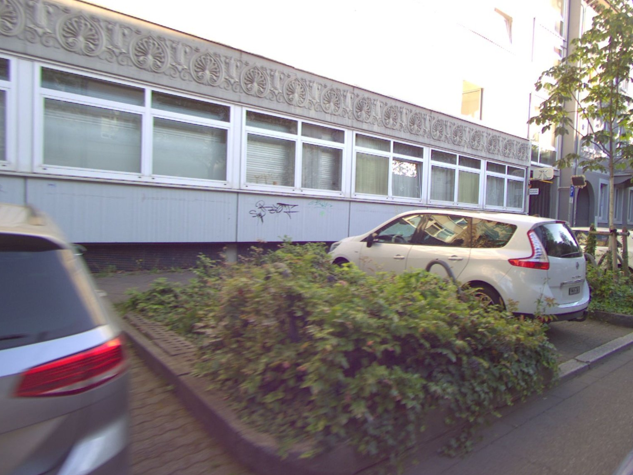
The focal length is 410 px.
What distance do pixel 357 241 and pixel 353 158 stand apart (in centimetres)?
464

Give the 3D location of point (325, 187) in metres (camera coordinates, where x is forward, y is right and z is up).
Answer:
(11.23, 0.24, 1.31)

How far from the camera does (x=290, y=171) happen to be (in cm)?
1054

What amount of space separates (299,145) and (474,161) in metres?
8.10

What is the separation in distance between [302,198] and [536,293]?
21.2 ft

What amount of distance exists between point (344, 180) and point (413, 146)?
3.32 meters

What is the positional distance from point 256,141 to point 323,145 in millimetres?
2052

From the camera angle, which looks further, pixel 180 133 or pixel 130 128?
pixel 180 133

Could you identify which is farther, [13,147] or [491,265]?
[13,147]

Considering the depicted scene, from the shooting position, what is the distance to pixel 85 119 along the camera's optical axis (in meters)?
7.80

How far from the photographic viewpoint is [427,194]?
13552 mm

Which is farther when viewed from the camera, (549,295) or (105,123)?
(105,123)

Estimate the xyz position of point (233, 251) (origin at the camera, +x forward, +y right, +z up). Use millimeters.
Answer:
(9687, -1940, -301)

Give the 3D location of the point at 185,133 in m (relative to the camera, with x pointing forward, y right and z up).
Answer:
(8.94, -2.81, 2.15)

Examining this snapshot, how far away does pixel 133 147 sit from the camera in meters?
8.27

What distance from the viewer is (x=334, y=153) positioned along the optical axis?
11471 mm

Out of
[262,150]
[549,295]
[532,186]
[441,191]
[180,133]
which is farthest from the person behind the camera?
[532,186]

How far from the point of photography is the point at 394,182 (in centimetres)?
1280

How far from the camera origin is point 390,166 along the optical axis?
12.4m

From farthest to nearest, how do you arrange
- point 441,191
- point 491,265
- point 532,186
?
point 532,186
point 441,191
point 491,265

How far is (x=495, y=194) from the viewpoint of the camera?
16.3m

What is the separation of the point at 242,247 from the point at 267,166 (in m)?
2.00

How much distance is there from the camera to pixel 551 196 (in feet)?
67.7
